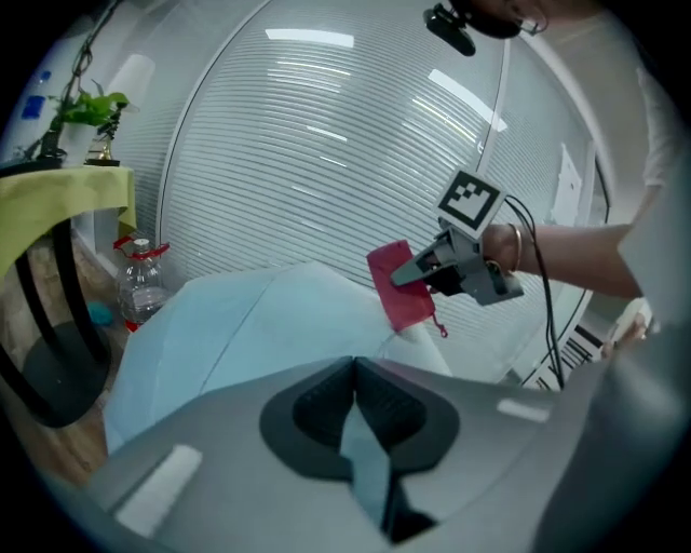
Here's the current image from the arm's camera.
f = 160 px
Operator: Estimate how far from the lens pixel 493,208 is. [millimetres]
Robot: That's 125 millimeters.
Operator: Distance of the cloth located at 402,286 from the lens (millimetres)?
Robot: Roughly 249 millimeters.
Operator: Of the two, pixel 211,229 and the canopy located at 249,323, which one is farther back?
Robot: The more distant is pixel 211,229.
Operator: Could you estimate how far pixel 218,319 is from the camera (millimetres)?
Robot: It's about 222 millimeters away.
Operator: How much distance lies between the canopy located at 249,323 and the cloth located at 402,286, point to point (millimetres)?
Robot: roughly 245 millimeters
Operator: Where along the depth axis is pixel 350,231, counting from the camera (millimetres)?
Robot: Roughly 518 millimeters from the viewpoint.
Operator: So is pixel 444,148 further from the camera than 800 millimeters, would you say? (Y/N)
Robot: N
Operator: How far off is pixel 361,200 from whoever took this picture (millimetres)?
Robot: Around 486 millimeters.
